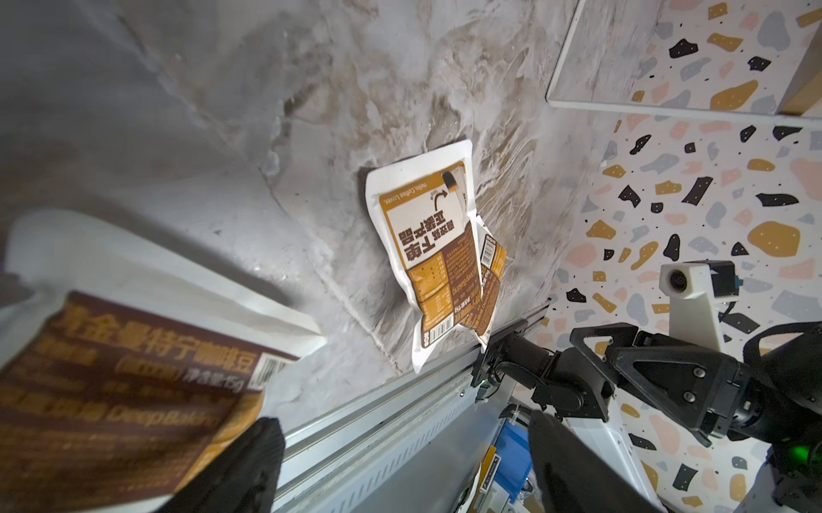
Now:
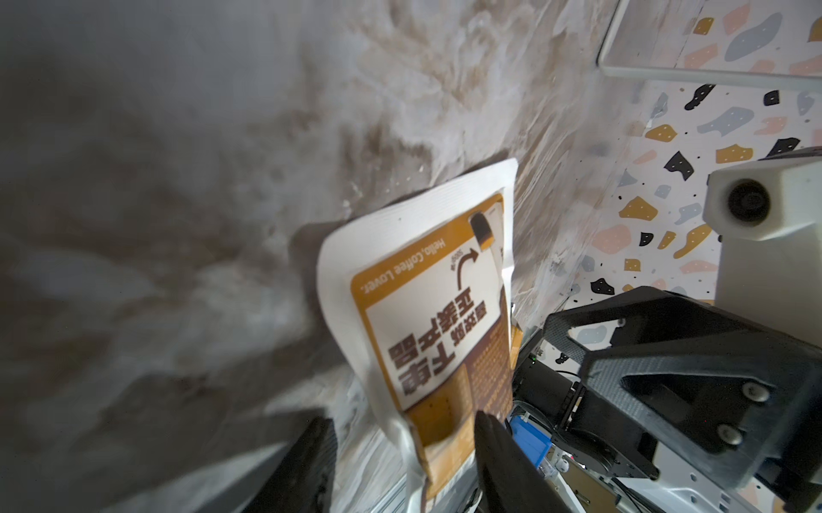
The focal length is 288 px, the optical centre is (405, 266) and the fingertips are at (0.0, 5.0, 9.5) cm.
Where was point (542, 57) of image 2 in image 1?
[511, 86]
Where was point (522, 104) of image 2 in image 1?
[501, 108]
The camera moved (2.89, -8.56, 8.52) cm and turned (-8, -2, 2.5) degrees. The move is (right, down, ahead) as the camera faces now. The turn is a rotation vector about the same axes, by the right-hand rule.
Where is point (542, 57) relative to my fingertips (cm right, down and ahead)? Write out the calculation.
In image 1: (511, 86)
Lens distortion: small, but non-square pixels can throw off triangulation
Depth ≈ 11.1 cm
Right of the camera ≈ 5.3 cm
Down from the camera ≈ -7.6 cm
Offset = (right, down, depth) - fingertips = (5.3, -7.6, 11.1) - (0.0, 5.0, 9.5) = (5.3, -12.6, 1.6) cm
If I closed now, would that point be between the fingertips? no
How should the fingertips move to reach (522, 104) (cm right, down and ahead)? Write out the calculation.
In image 1: (501, 108)
Lens distortion: small, but non-square pixels can throw off triangulation
Depth ≈ 11.5 cm
Right of the camera ≈ 4.7 cm
Down from the camera ≈ -6.1 cm
Offset = (right, down, depth) - fingertips = (4.7, -6.1, 11.5) - (0.0, 5.0, 9.5) = (4.7, -11.1, 2.0) cm
If I closed now, would that point be between the fingertips? no
